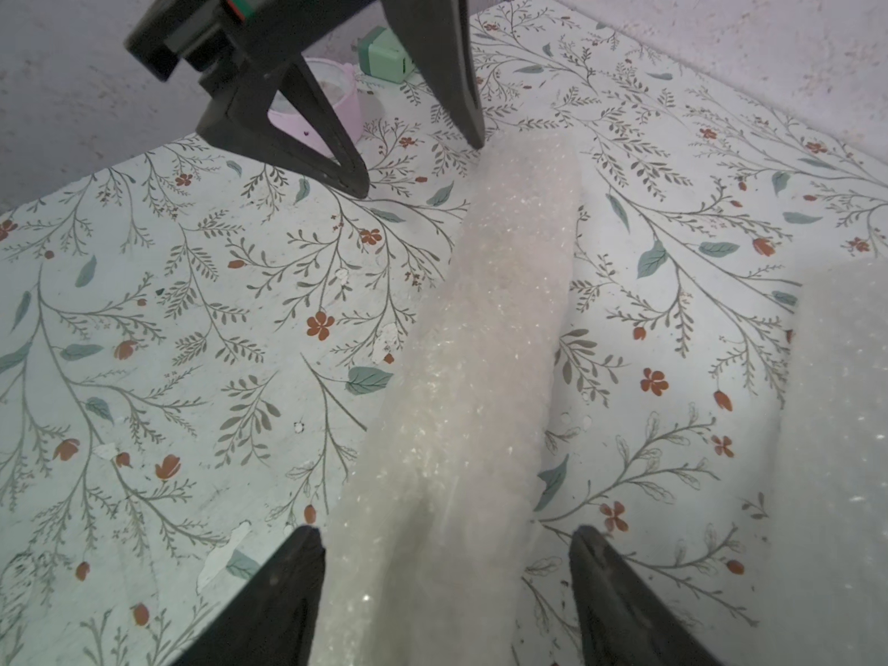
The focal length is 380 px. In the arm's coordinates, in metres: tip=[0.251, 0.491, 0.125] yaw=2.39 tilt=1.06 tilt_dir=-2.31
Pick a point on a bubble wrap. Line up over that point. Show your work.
Bubble wrap: at (429, 520)
Spot straight below the gripper: (450, 566)
Gap right in the image ≈ -0.007 m
Gap up in the image ≈ 0.012 m
Image right, in the arm's axes = (cos(yaw), sin(yaw)) = (cos(2.39), sin(2.39)) = (-0.731, 0.683)
Image up, in the arm's axes = (-sin(yaw), cos(yaw)) = (-0.683, -0.731)
Move = gap right · image right + gap up · image up = -0.007 · (-0.731, 0.683) + 0.012 · (-0.683, -0.731) = (-0.003, -0.014) m
New position = tip + move = (0.251, 0.491) + (-0.003, -0.014) = (0.248, 0.477) m
Distance to move = √((-0.003)² + (-0.014)²) = 0.014 m
Lined up to begin with (within 0.02 m)? 0.014 < 0.02, so yes
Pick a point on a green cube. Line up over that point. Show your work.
Green cube: at (384, 58)
Spot straight below the gripper: (450, 566)
Gap right in the image ≈ -0.065 m
Gap up in the image ≈ 0.393 m
Image right, in the arm's axes = (cos(yaw), sin(yaw)) = (cos(2.39), sin(2.39)) = (-0.731, 0.683)
Image up, in the arm's axes = (-sin(yaw), cos(yaw)) = (-0.683, -0.731)
Move = gap right · image right + gap up · image up = -0.065 · (-0.731, 0.683) + 0.393 · (-0.683, -0.731) = (-0.221, -0.332) m
New position = tip + move = (0.251, 0.491) + (-0.221, -0.332) = (0.030, 0.159) m
Distance to move = √((-0.221)² + (-0.332)²) = 0.399 m
Lined up to begin with (within 0.02 m)? 0.399 ≥ 0.02, so no
